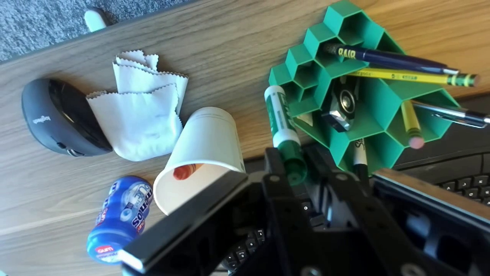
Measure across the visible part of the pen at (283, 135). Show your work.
Actual span ≈ 1.6 cm
Edge pixels: (272, 139), (296, 131)
Apparent span = √((296 - 272)² + (139 - 131)²) = 25 px
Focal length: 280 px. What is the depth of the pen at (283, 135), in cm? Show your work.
Distance from the camera = focal length · actual span / apparent span = 280 · 1.6 / 25 = 17.9 cm
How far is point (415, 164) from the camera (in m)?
0.33
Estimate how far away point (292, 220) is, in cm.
9.0
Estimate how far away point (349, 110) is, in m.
0.24
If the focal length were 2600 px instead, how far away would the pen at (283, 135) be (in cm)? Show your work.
Distance from the camera = focal length · actual span / apparent span = 2600 · 1.6 / 25 = 166.4 cm
